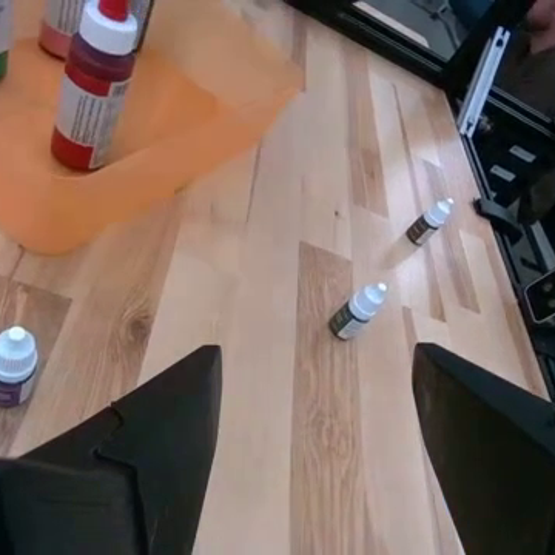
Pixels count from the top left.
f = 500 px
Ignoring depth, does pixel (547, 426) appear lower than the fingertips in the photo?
Yes.
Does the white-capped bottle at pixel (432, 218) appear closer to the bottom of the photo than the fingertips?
No.
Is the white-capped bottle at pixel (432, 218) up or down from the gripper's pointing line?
In the gripper's frame, pointing straight at the white-capped bottle at pixel (432, 218) requires the gripper to move down.
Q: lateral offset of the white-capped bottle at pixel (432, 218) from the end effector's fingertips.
To be in line with the white-capped bottle at pixel (432, 218), the fingertips should slide 12.5 cm right.
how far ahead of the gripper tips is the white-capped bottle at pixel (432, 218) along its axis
The fingertips would come level with the white-capped bottle at pixel (432, 218) after a forward move of 33.3 cm.
